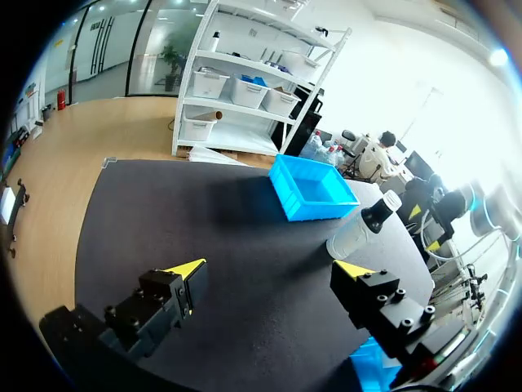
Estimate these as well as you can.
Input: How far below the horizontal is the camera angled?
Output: ~42°.
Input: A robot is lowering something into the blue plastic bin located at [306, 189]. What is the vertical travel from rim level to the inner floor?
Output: ~6.6 centimeters.
